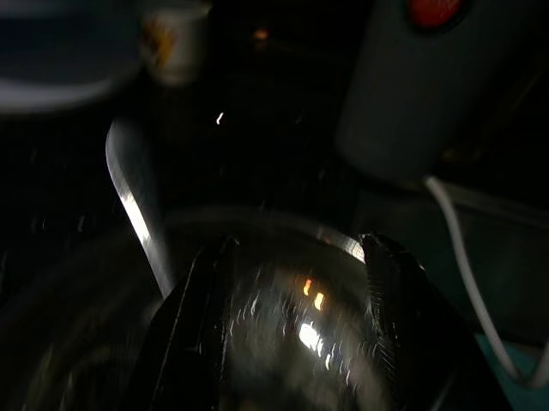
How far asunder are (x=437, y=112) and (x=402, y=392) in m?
0.267

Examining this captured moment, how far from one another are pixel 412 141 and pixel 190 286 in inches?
11.01

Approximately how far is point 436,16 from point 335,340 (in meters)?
0.221

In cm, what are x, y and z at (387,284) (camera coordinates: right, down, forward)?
(2.8, 2.1, 8.7)

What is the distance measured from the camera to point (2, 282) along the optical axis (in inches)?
8.59

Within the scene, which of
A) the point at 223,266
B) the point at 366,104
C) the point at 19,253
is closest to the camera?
the point at 223,266

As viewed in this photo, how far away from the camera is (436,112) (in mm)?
286

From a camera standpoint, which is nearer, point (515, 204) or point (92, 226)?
point (92, 226)

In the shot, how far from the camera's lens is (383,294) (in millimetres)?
87

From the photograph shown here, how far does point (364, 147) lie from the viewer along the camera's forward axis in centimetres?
33.0

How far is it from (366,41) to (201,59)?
19.7cm

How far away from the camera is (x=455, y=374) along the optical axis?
63mm

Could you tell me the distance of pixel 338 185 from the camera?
1.154 ft

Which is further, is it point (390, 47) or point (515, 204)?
point (515, 204)

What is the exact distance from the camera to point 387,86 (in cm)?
28.6

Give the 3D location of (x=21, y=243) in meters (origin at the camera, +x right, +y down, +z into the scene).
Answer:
(-0.183, 0.031, 0.249)

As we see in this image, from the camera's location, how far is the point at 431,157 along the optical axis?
32.9 cm
